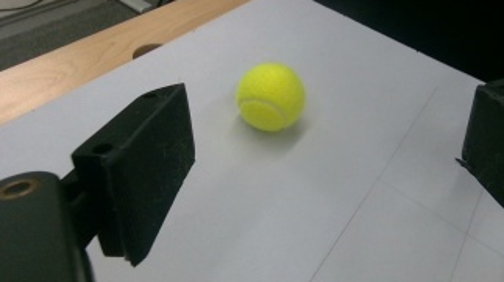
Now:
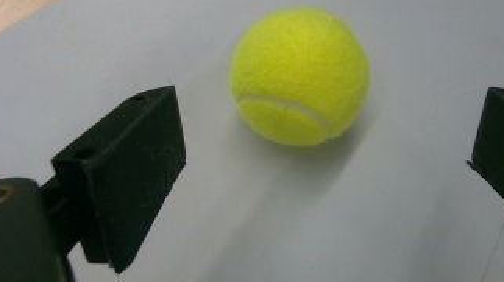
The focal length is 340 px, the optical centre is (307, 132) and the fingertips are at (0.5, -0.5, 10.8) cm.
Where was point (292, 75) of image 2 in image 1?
[267, 88]
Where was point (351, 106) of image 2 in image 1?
[296, 107]
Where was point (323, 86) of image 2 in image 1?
[282, 94]
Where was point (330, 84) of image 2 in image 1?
[284, 93]
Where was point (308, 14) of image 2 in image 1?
[275, 64]
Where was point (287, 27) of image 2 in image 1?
[265, 69]
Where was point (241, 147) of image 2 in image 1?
[238, 135]
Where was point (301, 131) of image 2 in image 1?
[270, 118]
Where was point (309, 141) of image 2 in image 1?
[275, 126]
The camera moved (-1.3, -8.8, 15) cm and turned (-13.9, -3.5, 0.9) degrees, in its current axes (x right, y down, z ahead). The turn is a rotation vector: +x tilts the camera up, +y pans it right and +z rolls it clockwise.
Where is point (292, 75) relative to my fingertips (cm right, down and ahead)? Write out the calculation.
Same point in image 1: (267, 88)
Lens distortion: small
Without the rotation = (267, 88) rotated by (13.9, 3.5, -0.9) degrees = (285, 1)
Disparity in y = 1 − 75 = -74 px
Pixels from centre = 1 − 132 = -131 px
Depth = (focal length × move down − pixels from centre × move ahead) ÷ disparity = (340 × (-8.8) − (-131) × 15) ÷ (-74) = (-2992 − (-1965)) ÷ (-74) = -1027 ÷ (-74) = 13.9 cm
Right of the camera = (x − centre x) × depth ÷ focal length = (292 − 307) × 13.9 ÷ 340 = -0.6 cm
Down from the camera = (y − centre y) × depth ÷ focal length = (75 − 132) × 13.9 ÷ 340 = -2.3 cm
From the fingertips = (right, down, depth) − fingertips = (-0.6, -2.3, 13.9) − (0.5, -0.5, 10.8) = (-1.1, -1.8, 3.1) cm
Would closing now pinch that exact spot? no
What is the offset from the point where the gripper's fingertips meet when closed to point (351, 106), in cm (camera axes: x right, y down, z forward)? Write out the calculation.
Same point in image 1: (296, 107)
Lens distortion: small
Without the rotation = (296, 107) rotated by (13.9, 3.5, -0.9) degrees = (316, 21)
Disparity in y = 21 − 106 = -85 px
Pixels from centre = 21 − 132 = -111 px
Depth = (focal length × move down − pixels from centre × move ahead) ÷ disparity = (340 × (-8.8) − (-111) × 15) ÷ (-85) = (-2992 − (-1665)) ÷ (-85) = -1327 ÷ (-85) = 15.6 cm
Right of the camera = (x − centre x) × depth ÷ focal length = (351 − 307) × 15.6 ÷ 340 = 2.0 cm
Down from the camera = (y − centre y) × depth ÷ focal length = (106 − 132) × 15.6 ÷ 340 = -1.2 cm
From the fingertips = (right, down, depth) − fingertips = (2.0, -1.2, 15.6) − (0.5, -0.5, 10.8) = (1.5, -0.7, 4.8) cm
Would closing now pinch that exact spot? no
